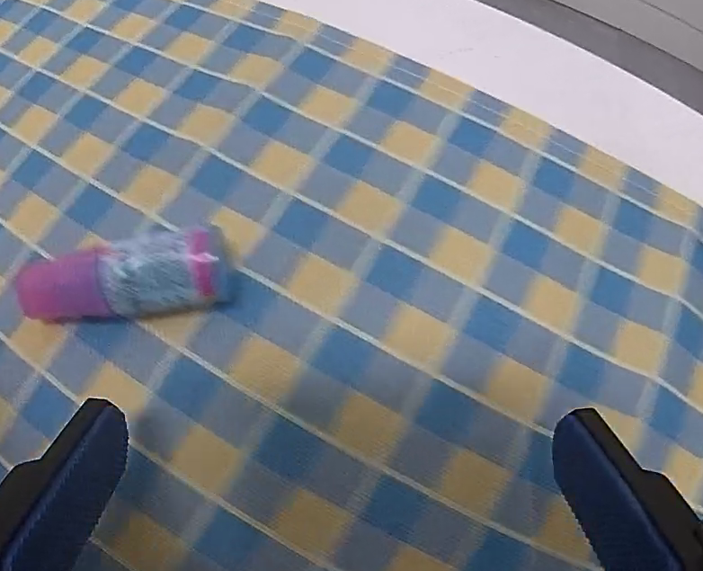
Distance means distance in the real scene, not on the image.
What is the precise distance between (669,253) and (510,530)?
0.326 feet

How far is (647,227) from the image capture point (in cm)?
16.0

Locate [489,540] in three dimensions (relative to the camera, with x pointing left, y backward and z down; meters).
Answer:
(-0.034, -0.123, 0.063)

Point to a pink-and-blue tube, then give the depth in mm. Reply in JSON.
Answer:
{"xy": [123, 281], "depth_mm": 127}

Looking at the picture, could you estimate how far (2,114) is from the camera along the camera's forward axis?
166 mm

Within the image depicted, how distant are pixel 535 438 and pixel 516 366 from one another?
0.78 inches

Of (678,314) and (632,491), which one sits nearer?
(632,491)

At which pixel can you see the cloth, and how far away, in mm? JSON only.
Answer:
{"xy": [467, 263], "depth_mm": 152}

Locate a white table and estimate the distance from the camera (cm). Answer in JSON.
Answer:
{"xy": [645, 120], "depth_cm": 17.9}

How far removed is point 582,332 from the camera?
0.476 feet

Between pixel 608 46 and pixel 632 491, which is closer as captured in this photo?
pixel 632 491

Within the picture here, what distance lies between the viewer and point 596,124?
176 mm

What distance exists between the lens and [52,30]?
183 mm

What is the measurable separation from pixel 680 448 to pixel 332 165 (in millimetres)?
133

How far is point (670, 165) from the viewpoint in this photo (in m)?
0.17

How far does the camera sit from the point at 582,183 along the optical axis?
16.5 centimetres

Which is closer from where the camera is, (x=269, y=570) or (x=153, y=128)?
(x=269, y=570)

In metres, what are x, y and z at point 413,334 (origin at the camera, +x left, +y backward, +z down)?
(-0.016, -0.143, 0.013)

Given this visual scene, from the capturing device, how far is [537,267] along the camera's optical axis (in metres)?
0.15

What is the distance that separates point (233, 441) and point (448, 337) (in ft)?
0.20
